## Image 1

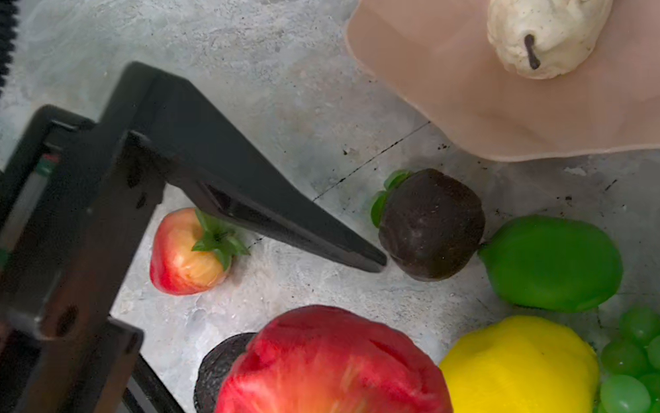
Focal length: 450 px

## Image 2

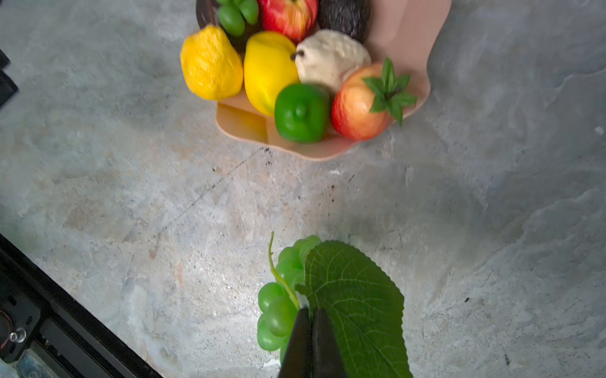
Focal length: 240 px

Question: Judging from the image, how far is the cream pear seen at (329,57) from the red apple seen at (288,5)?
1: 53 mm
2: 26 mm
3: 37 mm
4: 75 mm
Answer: 4: 75 mm

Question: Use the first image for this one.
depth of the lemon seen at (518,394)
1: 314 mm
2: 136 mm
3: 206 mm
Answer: 3: 206 mm

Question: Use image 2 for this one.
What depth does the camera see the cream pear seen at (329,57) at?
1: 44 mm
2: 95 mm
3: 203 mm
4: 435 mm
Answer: 3: 203 mm

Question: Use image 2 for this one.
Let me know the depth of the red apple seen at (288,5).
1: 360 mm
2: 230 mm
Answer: 2: 230 mm

